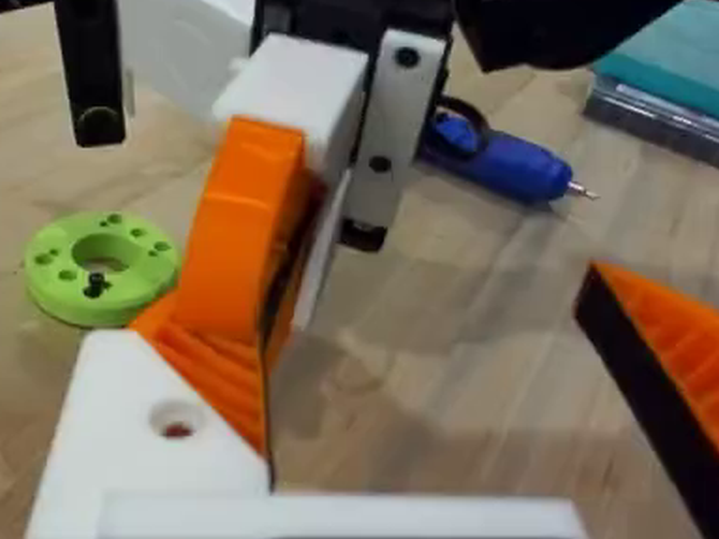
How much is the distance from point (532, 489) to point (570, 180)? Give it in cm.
30.5
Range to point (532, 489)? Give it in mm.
364
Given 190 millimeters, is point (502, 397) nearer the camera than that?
No
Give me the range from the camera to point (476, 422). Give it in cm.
38.8
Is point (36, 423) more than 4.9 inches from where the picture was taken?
Yes
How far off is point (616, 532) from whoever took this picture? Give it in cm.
35.7
